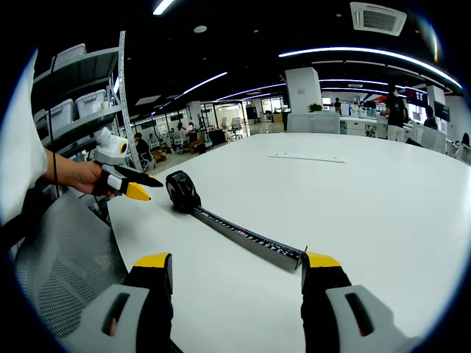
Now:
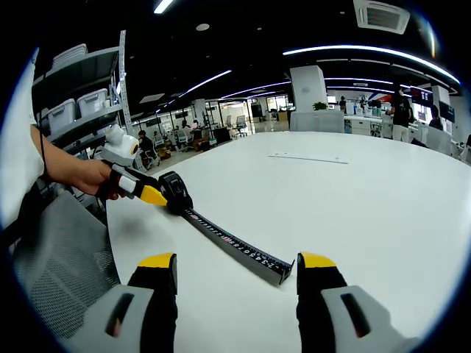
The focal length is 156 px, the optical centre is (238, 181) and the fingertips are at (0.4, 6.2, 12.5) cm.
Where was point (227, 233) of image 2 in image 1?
[240, 227]
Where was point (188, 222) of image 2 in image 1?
[197, 219]
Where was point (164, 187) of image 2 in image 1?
[173, 186]
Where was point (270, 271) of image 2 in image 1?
[286, 257]
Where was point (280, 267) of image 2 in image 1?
[294, 254]
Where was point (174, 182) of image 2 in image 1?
[184, 181]
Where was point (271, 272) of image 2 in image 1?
[286, 259]
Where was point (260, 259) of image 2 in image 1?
[275, 249]
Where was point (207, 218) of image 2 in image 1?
[217, 215]
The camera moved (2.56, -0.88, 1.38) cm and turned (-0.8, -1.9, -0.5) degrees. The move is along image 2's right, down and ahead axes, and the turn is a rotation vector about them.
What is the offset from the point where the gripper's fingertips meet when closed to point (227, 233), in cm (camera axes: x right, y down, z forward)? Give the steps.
Match in image 1: (240, 227)
Lens distortion: small
Without the rotation = (240, 227) rotated by (0.8, 1.9, 0.5) degrees = (245, 225)
Shift in x = 245 - 227 = 18 px
Pixels from centre = 245 - 238 = 7 px
Depth = (focal length * move right - pixels from centre * move ahead) / shift = (156 * 2.56 - 7 * 1.38) / 18 = (399.36 - 9.66) / 18 = 389.7 / 18 = 21.6 cm
Right of the camera ≈ -1.5 cm
Down from the camera ≈ 7.4 cm
From the fingertips = (right, down, depth) - fingertips = (-1.5, 7.4, 21.6) - (0.4, 6.2, 12.5) = (-1.9, 1.2, 9.1) cm
Would closing now pinch that exact spot? no
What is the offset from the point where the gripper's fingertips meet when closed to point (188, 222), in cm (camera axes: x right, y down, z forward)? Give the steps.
Match in image 1: (197, 219)
Lens distortion: too large to triangulate
Depth ≈ 28.3 cm
Right of the camera ≈ -9.7 cm
Down from the camera ≈ 7.8 cm
From the fingertips = (right, down, depth) - fingertips = (-9.7, 7.8, 28.3) - (0.4, 6.2, 12.5) = (-10.1, 1.6, 15.8) cm
Would closing now pinch that exact spot? no
